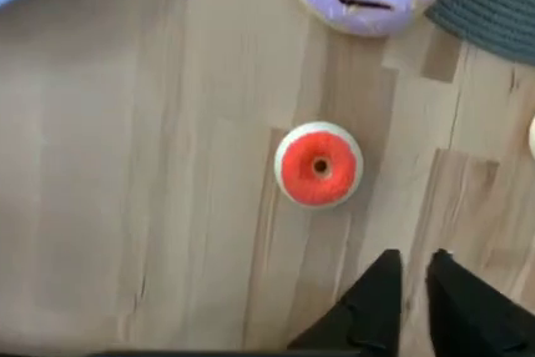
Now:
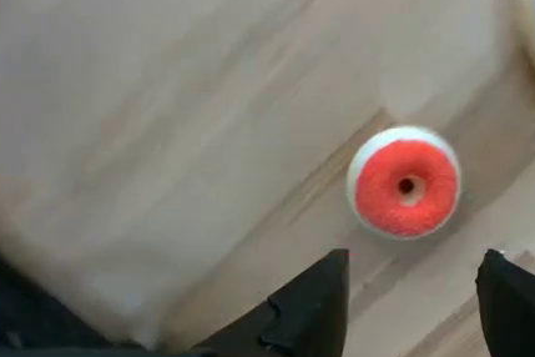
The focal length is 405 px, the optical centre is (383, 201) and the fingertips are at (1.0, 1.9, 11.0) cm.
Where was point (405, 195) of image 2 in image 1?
[324, 172]
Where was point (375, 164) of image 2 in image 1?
[288, 167]
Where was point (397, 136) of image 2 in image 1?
[289, 141]
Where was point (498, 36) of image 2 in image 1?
[309, 25]
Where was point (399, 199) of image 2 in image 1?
[320, 177]
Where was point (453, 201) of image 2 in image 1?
[353, 157]
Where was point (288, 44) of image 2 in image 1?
[188, 128]
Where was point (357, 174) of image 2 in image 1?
[281, 181]
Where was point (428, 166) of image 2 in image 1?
[320, 147]
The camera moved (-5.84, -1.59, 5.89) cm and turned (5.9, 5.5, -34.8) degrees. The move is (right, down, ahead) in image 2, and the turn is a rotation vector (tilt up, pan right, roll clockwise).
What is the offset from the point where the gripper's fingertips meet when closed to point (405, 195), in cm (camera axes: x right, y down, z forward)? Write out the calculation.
In image 1: (324, 172)
Lens distortion: small
Corrected for the turn = (324, 172) rotated by (-5.9, -5.5, 34.8) degrees = (302, 171)
Shift in x = 302 - 405 = -103 px
Pixels from centre = 302 - 383 = -81 px
Depth = (focal length × move right - pixels from centre × move ahead) / shift = (405 × (-5.84) - (-81) × 5.89) / (-103) = (-2365.2 - (-477.09)) / (-103) = -1888.11 / (-103) = 18.3 cm
Right of the camera = (x - centre x) × depth / focal length = (405 - 383) × 18.3 / 405 = 1.0 cm
Down from the camera = (y - centre y) × depth / focal length = (195 - 201) × 18.3 / 405 = -0.3 cm
From the fingertips = (right, down, depth) - fingertips = (1.0, -0.3, 18.3) - (1.0, 1.9, 11.0) = (0.0, -2.2, 7.3) cm
Would the fingertips close on that exact spot? no
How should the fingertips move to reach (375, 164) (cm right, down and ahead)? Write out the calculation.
In image 1: (288, 167)
Lens distortion: small
Corrected for the turn = (288, 167) rotated by (-5.9, -5.5, 34.8) degrees = (274, 146)
Shift in x = 274 - 375 = -101 px
Pixels from centre = 274 - 383 = -109 px
Depth = (focal length × move right - pixels from centre × move ahead) / shift = (405 × (-5.84) - (-109) × 5.89) / (-101) = (-2365.2 - (-642.01)) / (-101) = -1723.19 / (-101) = 17.1 cm
Right of the camera = (x - centre x) × depth / focal length = (375 - 383) × 17.1 / 405 = -0.3 cm
Down from the camera = (y - centre y) × depth / focal length = (164 - 201) × 17.1 / 405 = -1.6 cm
From the fingertips = (right, down, depth) - fingertips = (-0.3, -1.6, 17.1) - (1.0, 1.9, 11.0) = (-1.3, -3.5, 6.1) cm
Would the fingertips close on that exact spot? no
